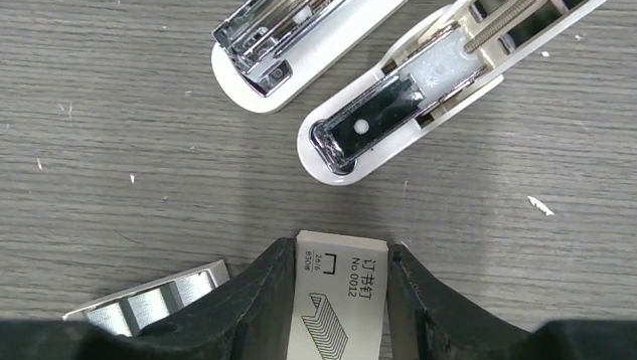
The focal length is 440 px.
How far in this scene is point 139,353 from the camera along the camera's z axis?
0.04m

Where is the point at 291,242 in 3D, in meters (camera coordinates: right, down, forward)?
(-0.009, 0.021, 0.144)

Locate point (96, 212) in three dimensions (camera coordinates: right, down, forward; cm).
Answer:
(-8.0, 1.2, 16.2)

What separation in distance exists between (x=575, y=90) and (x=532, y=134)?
2.0 cm

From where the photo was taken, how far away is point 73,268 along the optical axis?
0.16 m

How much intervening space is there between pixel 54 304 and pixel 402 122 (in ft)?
0.47

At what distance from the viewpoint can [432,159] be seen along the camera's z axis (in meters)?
0.15

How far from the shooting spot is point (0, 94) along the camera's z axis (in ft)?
0.54

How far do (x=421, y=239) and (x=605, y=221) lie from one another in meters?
0.06

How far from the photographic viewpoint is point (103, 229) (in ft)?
0.53

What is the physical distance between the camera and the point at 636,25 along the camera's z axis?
137 mm

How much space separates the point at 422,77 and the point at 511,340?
84 mm

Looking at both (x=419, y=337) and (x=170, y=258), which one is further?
(x=170, y=258)

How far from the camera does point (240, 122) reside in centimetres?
15.5

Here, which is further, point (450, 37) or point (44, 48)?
point (44, 48)

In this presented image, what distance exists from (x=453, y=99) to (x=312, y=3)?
5.0 cm

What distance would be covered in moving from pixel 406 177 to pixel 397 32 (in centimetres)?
4.9

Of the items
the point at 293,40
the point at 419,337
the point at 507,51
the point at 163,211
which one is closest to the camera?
the point at 419,337

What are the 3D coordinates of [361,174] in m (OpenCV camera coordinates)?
(0.014, -0.002, 0.141)

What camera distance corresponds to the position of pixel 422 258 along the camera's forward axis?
149 millimetres

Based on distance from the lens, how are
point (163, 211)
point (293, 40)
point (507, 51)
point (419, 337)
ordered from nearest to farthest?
point (419, 337) → point (507, 51) → point (293, 40) → point (163, 211)

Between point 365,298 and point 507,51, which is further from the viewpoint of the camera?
point 365,298

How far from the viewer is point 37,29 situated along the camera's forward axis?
0.16 metres
